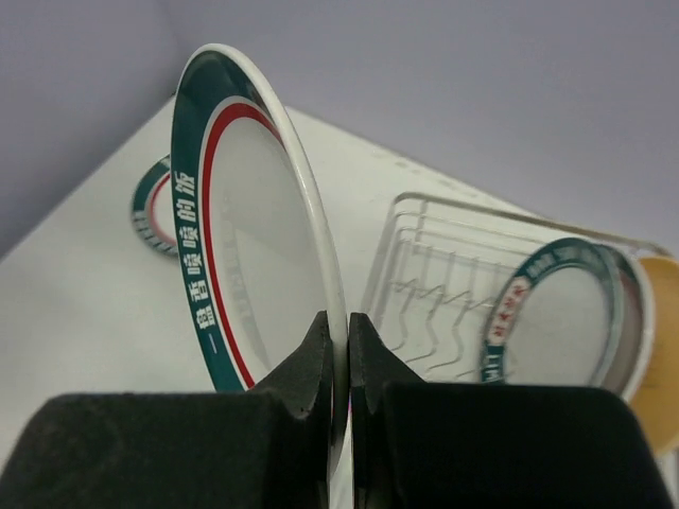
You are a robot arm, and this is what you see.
Of the point at [218, 32] and the point at [231, 295], which lies nearer to the camera? Tell me briefly. The point at [231, 295], I think.
Let me know the depth of the point at [544, 29]. Answer in a sentence. It's 39.9 cm away.
What's the distance to the point at [627, 332] from the camera position? Tell me briefly. Depth: 33.0 cm.
Guess how far the point at [573, 217] is from the lens. Tell me briefly. Looks like 55.9 cm.
Could you estimate how far the point at [48, 309] is from the camera? Tell me briefly. 55.5 cm or so.
Is the separation between the point at [484, 62] and the camera under 20 cm? Reply YES or NO. NO
Measure the straight-line distance from the point at [48, 309] to the point at [573, 217]. Tell me briefly. Somewhere around 71.8 cm.
